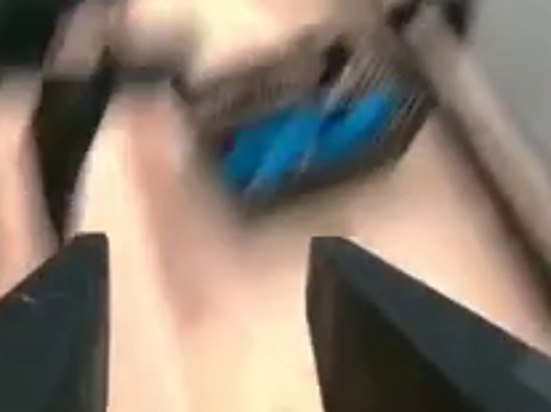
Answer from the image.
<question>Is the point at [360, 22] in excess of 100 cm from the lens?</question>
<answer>No</answer>
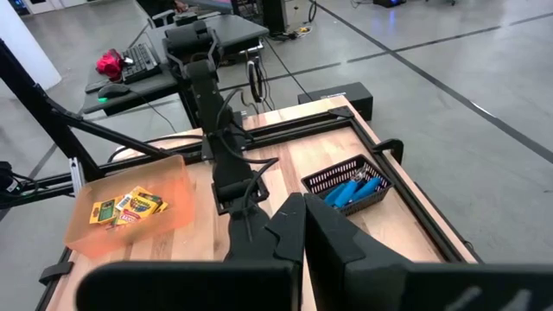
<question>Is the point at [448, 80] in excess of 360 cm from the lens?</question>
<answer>No</answer>
